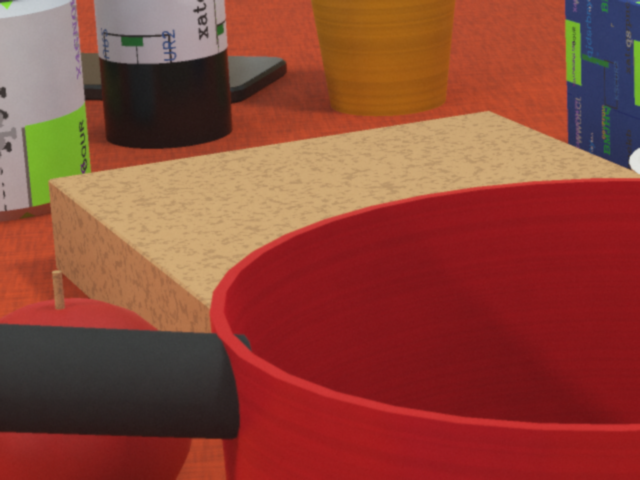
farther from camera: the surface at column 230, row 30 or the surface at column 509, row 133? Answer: the surface at column 230, row 30
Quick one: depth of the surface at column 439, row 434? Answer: 39.3cm
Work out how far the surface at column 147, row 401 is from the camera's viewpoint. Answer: 43.2cm
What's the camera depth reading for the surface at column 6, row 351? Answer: 42.6cm
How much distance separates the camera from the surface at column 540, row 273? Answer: 54.8cm
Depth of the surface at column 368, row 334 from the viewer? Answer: 53.3cm
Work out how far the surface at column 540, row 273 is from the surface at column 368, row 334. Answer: 4.9cm
